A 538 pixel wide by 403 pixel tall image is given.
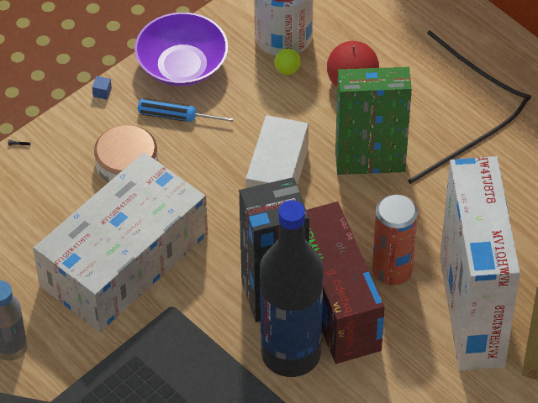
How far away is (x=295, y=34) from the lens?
2879 mm

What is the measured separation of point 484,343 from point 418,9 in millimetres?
613

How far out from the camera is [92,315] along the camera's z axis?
8.612ft

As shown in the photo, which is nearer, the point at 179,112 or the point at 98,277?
the point at 98,277

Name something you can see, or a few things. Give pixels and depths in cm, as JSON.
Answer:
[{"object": "box", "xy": [278, 151], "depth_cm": 274.6}]

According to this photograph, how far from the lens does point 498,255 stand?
2457mm

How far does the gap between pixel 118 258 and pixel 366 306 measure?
0.321 meters

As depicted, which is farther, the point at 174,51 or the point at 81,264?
the point at 174,51

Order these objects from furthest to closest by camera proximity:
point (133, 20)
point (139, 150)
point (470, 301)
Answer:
point (133, 20) → point (139, 150) → point (470, 301)

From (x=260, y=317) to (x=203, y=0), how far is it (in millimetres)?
1266

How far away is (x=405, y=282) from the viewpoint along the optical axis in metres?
2.688

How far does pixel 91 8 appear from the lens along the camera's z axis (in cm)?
378.6

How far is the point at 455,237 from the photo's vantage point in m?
2.549

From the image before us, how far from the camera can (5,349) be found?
102.33 inches

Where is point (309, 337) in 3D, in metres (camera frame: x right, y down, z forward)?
(0.050, 0.168, 2.544)

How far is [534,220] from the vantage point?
274.6cm

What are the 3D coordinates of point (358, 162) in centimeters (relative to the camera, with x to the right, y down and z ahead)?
(12.0, -5.2, 277.3)

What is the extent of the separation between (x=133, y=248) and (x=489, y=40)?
0.647m
